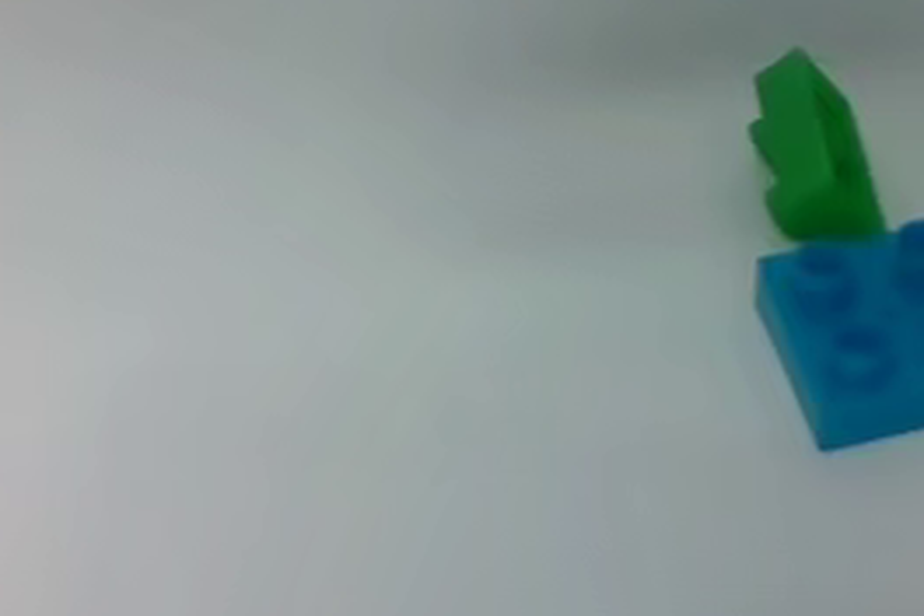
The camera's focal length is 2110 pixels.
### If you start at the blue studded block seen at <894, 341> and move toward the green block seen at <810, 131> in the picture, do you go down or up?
Up.

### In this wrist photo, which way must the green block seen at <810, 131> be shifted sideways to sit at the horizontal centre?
Left.

